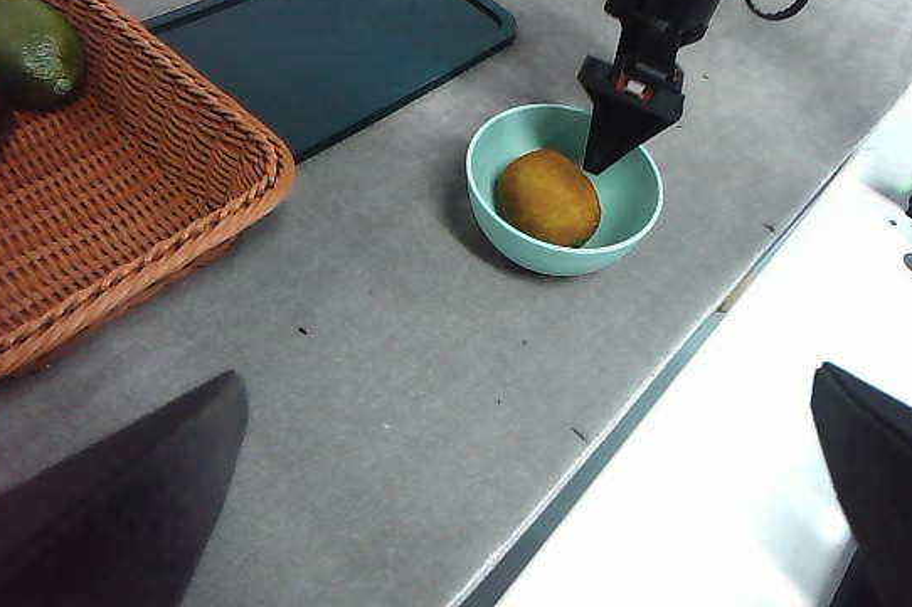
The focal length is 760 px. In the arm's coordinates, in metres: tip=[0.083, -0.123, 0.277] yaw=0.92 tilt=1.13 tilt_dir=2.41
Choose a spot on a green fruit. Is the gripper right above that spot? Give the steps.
Green fruit: at (31, 47)
Spot straight below the gripper: below the picture
Error right in the picture: about -0.253 m
Error up in the picture: about 0.294 m
Picture right, in the arm's axes = (cos(yaw), sin(yaw)) = (cos(0.92), sin(0.92)) = (0.606, 0.796)
Picture up, in the arm's axes = (-sin(yaw), cos(yaw)) = (-0.796, 0.606)
Move = error right * picture right + error up * picture up = -0.253 * (0.606, 0.796) + 0.294 * (-0.796, 0.606) = (-0.387, -0.023) m
Goal = tip + move = (0.083, -0.123) + (-0.387, -0.023) = (-0.304, -0.146) m
Length of the move = sqrt((-0.387)^2 + (-0.023)^2) = 0.388 m
Lined up (within 0.02 m)? 0.388 >= 0.02, so no
